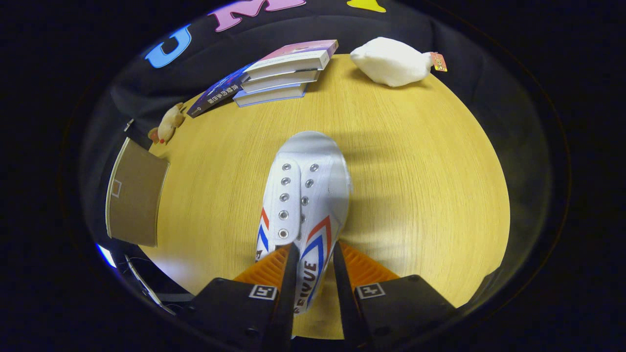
1. Which is nearer to the camera, would you say: the wooden counter near <420, 195> or the dark book near <215, 93>?
It's the wooden counter.
2. Which is nearer to the camera, would you say: the spot at <185, 205> or the spot at <403, 251>?
It's the spot at <403, 251>.
3. Which is nearer to the camera, would you say: the white shoe near <305, 195> or the spot at <255, 135>?
It's the white shoe near <305, 195>.
4. Which is nearer to the camera, would you say: the spot at <388, 145> or the spot at <373, 275>?
It's the spot at <373, 275>.
5. Which is nearer to the camera, would you say: the spot at <287, 70> or the spot at <386, 252>?
It's the spot at <386, 252>.
